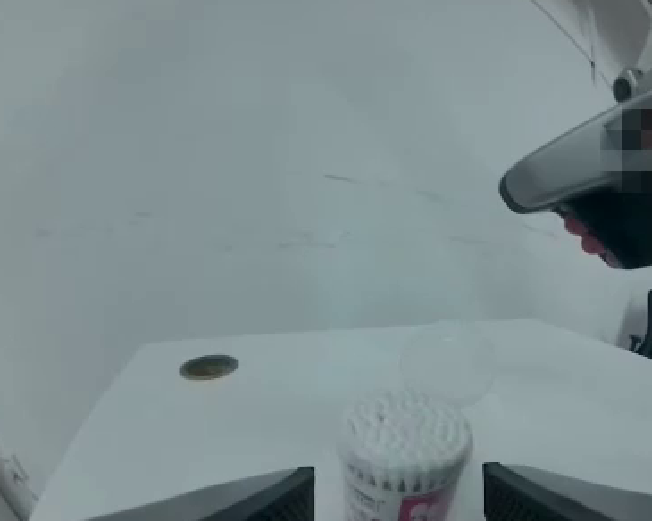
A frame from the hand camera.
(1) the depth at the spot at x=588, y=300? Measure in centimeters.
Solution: around 95 cm
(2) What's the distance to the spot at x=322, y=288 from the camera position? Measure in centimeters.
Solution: around 66 cm
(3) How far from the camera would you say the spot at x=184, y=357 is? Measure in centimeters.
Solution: around 33 cm
